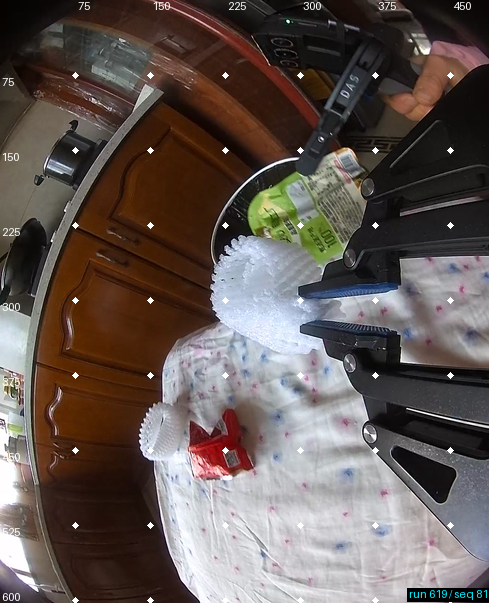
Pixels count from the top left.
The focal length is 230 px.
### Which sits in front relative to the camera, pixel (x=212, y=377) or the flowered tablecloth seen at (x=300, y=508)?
the flowered tablecloth seen at (x=300, y=508)

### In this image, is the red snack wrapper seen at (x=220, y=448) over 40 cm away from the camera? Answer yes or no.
no

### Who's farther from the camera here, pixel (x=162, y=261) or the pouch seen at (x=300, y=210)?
pixel (x=162, y=261)

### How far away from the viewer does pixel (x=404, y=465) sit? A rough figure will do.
4 cm

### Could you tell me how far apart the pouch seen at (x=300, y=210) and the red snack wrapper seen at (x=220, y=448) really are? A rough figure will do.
23 cm

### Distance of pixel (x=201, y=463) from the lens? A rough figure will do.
20 cm

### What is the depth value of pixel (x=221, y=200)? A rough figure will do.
69 cm

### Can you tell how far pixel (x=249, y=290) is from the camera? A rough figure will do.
12 cm

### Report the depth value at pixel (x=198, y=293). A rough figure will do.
78 cm

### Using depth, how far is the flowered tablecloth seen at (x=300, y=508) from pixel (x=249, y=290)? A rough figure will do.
20 cm

